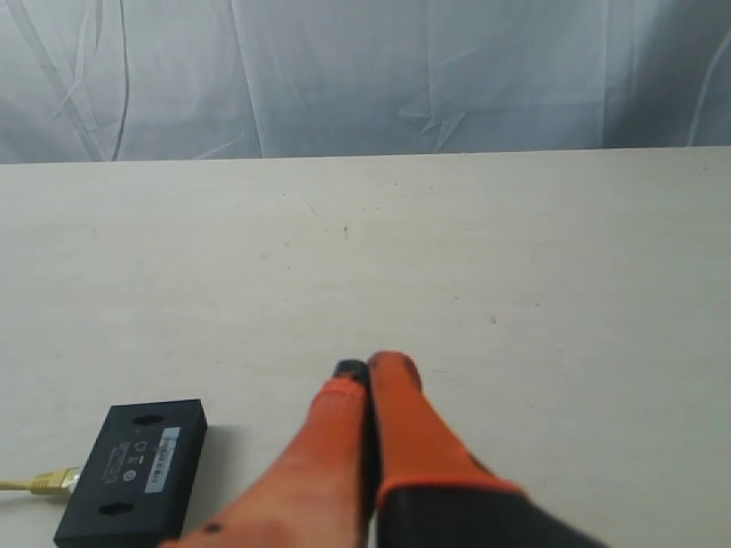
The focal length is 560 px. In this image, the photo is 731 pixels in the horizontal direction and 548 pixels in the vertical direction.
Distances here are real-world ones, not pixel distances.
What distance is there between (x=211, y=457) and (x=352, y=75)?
1.866 feet

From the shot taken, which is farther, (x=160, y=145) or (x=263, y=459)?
(x=160, y=145)

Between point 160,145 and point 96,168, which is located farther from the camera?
point 160,145

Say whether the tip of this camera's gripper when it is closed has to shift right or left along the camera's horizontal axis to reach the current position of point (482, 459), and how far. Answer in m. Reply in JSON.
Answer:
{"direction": "right", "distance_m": 0.065}

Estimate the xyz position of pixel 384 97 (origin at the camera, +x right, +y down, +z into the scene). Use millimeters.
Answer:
(27, -212, 777)

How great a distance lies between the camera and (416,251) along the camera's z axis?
50.5 cm

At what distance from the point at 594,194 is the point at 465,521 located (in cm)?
56.2

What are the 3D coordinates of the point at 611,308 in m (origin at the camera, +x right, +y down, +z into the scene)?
(0.183, 0.043, 0.421)

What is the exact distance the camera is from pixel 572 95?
734mm

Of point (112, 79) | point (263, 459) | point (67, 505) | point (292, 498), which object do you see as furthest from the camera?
point (112, 79)

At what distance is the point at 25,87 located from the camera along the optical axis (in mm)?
848

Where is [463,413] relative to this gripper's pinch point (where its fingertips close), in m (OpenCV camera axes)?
(0.059, 0.066, 0.227)

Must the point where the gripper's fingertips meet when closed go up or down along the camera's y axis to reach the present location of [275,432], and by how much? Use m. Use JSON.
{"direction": "down", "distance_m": 0.077}

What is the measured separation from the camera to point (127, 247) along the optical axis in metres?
0.547

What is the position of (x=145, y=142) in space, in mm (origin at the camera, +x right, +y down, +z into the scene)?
(-338, -168, 873)

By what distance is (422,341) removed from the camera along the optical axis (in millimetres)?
404

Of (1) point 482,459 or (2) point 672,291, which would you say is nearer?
(1) point 482,459

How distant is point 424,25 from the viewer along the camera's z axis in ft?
2.357

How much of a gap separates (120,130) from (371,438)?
0.880m

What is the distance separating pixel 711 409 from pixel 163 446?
0.318m

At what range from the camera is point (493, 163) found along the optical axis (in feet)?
2.138

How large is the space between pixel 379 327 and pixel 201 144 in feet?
1.823

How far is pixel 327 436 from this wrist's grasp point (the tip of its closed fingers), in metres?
0.036

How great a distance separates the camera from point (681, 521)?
0.924ft

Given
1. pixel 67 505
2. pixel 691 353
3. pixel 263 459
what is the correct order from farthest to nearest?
pixel 691 353, pixel 263 459, pixel 67 505

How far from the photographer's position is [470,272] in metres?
0.472

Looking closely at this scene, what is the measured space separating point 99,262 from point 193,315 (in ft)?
0.460
